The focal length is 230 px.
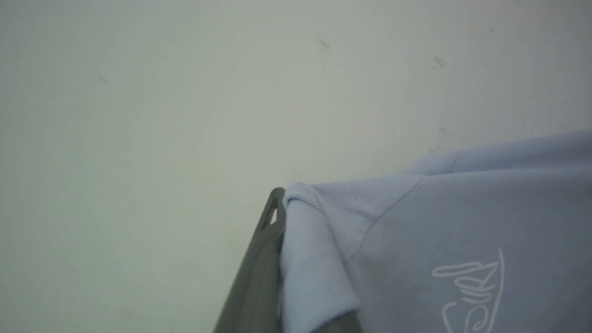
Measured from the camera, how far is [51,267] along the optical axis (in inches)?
10.75

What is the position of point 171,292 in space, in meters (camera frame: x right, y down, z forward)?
(-0.158, 0.169, 0.290)

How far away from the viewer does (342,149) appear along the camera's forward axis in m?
0.263

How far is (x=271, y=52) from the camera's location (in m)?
0.252

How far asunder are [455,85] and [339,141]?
14.2 cm

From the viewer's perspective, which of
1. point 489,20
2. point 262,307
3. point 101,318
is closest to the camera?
point 262,307

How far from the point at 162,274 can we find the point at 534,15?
1.773 feet

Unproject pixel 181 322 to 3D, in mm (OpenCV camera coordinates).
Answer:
(-154, 220, 306)

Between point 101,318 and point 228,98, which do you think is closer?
point 228,98

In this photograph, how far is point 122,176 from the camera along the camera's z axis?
0.257 m

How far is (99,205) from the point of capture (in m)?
0.255

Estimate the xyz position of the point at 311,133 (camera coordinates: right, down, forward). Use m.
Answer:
(0.020, -0.032, 0.263)

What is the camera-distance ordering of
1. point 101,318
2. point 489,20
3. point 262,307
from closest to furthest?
point 262,307 < point 489,20 < point 101,318

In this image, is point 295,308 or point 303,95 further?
point 303,95

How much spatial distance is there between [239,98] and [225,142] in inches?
2.04

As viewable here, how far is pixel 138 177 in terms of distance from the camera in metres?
0.256

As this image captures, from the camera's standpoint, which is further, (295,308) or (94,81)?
(94,81)

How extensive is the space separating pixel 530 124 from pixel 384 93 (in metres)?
0.167

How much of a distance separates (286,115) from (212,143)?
89 mm

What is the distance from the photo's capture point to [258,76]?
0.254m

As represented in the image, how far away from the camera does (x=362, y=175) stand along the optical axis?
0.254 m

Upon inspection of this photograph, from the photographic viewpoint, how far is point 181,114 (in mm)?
255

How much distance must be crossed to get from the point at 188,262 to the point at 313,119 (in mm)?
226
